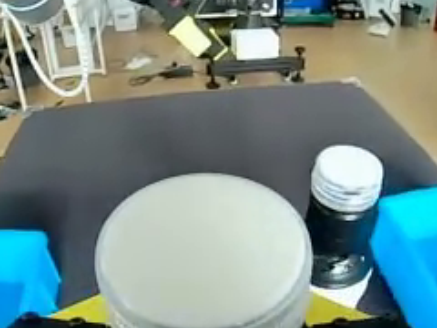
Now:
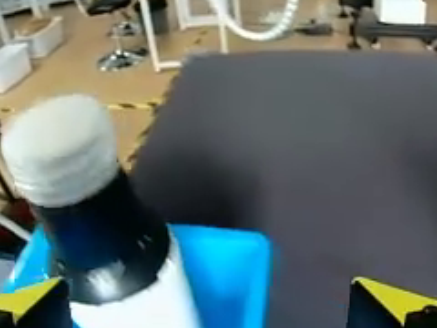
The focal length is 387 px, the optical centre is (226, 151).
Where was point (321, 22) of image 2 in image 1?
[182, 65]
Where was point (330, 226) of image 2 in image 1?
hidden
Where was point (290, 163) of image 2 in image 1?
[89, 189]
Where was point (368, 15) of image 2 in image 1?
[226, 54]
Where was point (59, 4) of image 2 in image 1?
out of view
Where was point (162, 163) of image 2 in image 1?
[0, 197]
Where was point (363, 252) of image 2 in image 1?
hidden
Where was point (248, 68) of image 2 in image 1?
[72, 118]
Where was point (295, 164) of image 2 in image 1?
[93, 190]
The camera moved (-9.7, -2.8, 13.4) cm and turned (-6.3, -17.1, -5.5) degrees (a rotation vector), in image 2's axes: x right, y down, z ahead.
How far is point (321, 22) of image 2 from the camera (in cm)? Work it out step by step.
Same point in image 1: (182, 65)
Lens distortion: too large to triangulate
Depth ≈ 267.3 cm
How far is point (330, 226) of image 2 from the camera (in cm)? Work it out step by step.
Same point in image 1: hidden, so can't triangulate
Depth ≈ 32.4 cm
